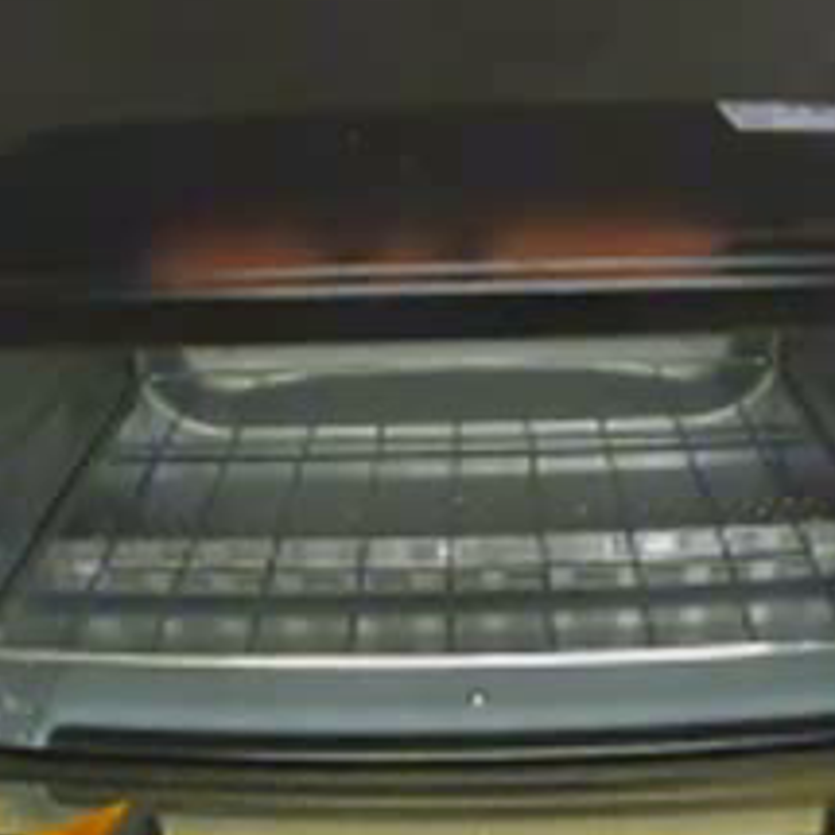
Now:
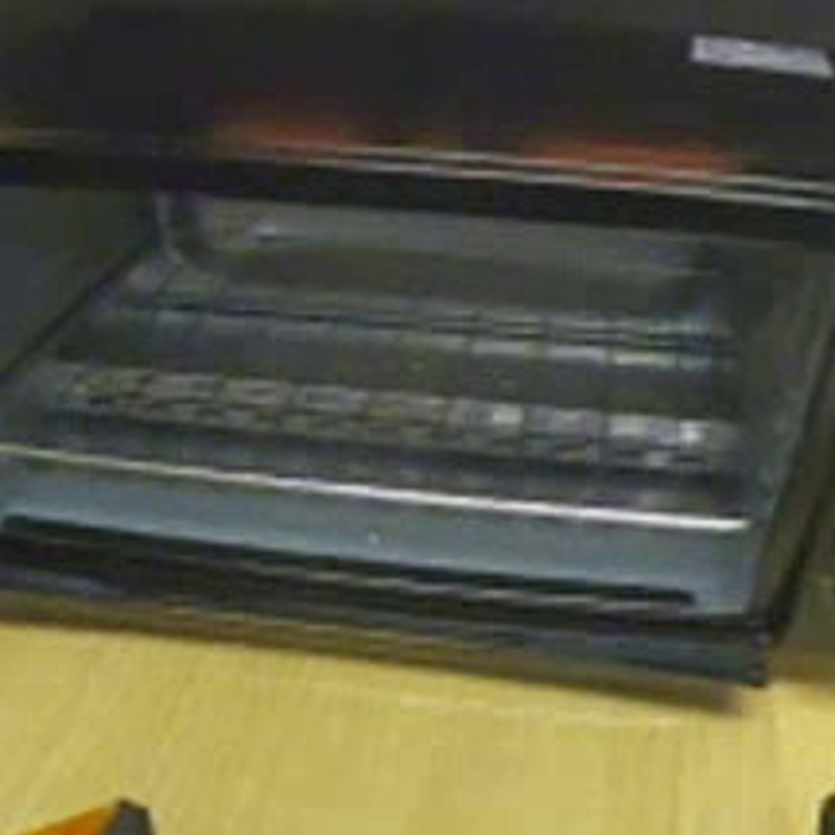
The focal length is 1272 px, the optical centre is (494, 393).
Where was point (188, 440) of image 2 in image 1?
[235, 614]
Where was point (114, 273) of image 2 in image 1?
[105, 432]
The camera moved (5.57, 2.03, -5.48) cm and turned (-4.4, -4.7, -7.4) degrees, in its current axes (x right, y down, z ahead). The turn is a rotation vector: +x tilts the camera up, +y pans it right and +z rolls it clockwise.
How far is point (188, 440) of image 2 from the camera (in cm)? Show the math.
In image 1: (235, 614)
Lens distortion: too large to triangulate
Estimated depth ≈ 45.3 cm
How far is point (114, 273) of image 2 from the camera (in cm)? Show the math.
In image 1: (105, 432)
Lens distortion: too large to triangulate
Estimated depth ≈ 51.3 cm
